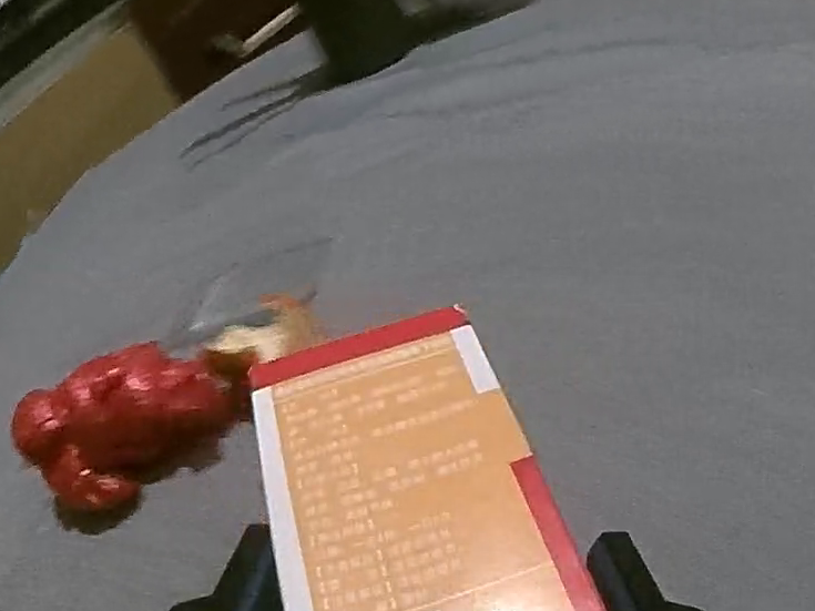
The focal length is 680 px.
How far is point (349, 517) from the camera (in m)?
0.11
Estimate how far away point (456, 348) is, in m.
0.13
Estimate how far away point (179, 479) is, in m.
0.23
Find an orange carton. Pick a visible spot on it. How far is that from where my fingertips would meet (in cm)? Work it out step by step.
Where the fingertips would meet: at (435, 548), depth ≈ 12.9 cm
Orange carton: at (428, 532), depth ≈ 10.4 cm
Forward = object depth − fingertip depth = 10.4 − 12.9 = -2.5 cm
Right of the fingertips ≈ -0.1 cm
Down from the fingertips ≈ -1.0 cm
Distance = √(forward² + right² + down²) = √((-2.5)² + (-0.1)² + (-1.0)²) = 2.7 cm
